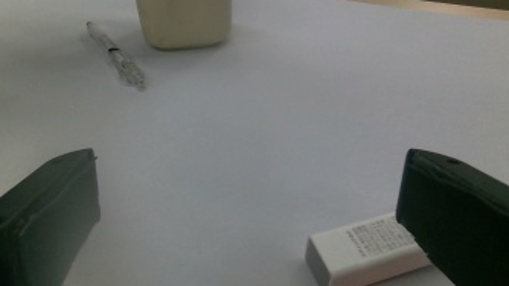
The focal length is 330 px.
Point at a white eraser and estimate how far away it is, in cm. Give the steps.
Pixel: (361, 253)
Edges: (354, 223), (375, 282)
Size in pixels = sqrt((375 - 354)**2 + (282 - 223)**2) = 63 px
Physical size ~ 2.4 cm
Depth = focal length * physical size / size in pixels = 330 * 2.4 / 63 = 12.6 cm
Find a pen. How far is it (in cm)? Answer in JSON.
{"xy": [128, 70], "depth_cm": 27.5}
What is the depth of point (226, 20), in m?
0.306
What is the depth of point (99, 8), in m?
0.395
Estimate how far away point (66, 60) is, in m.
0.297
